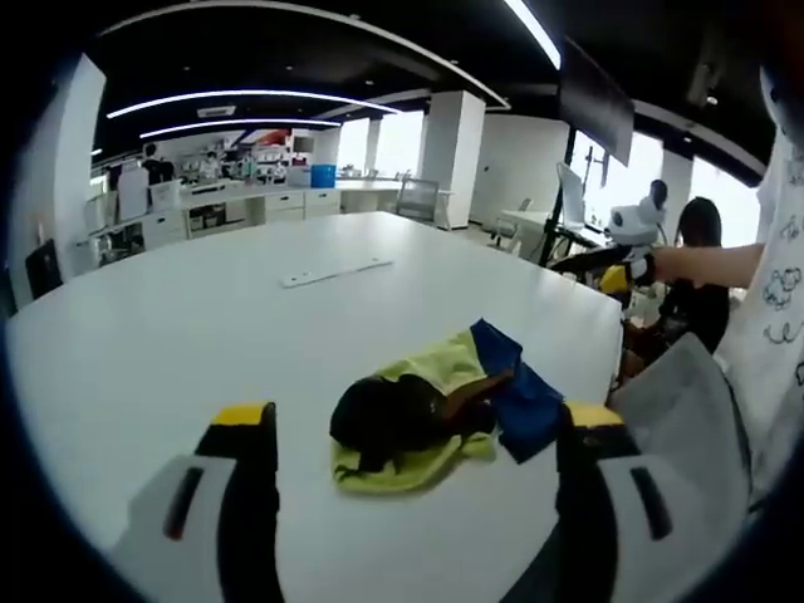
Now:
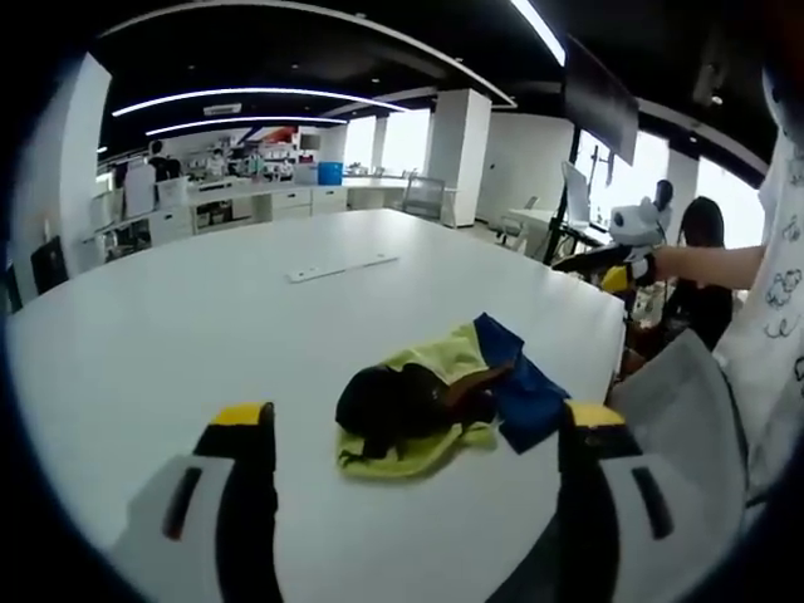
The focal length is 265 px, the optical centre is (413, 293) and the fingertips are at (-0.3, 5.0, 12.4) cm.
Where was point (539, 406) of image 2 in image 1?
[539, 414]
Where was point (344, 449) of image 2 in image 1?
[340, 463]
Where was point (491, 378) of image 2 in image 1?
[490, 387]
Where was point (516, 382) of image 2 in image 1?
[516, 390]
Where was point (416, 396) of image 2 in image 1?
[414, 408]
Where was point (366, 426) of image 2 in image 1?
[361, 440]
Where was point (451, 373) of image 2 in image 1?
[449, 383]
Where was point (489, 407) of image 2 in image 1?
[488, 417]
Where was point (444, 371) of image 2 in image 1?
[441, 381]
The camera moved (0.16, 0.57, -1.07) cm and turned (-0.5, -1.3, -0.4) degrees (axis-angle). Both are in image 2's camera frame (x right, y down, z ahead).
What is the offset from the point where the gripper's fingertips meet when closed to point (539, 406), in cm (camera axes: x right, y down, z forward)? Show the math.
Match in image 1: (539, 414)
Lens distortion: too large to triangulate
Depth ≈ 27.5 cm
Right of the camera ≈ 15.3 cm
Down from the camera ≈ 13.7 cm
Offset = (right, down, depth) - fingertips = (15.3, 13.7, 27.5) - (-0.3, 5.0, 12.4) = (15.6, 8.7, 15.1) cm
If I closed now, would that point be between the fingertips? no
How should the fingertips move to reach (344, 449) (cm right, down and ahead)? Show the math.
Match in image 1: (340, 463)
Lens distortion: too large to triangulate
Depth ≈ 20.4 cm
Right of the camera ≈ -6.2 cm
Down from the camera ≈ 14.1 cm
Offset = (right, down, depth) - fingertips = (-6.2, 14.1, 20.4) - (-0.3, 5.0, 12.4) = (-5.9, 9.1, 8.0) cm
If I closed now, would that point be between the fingertips? no
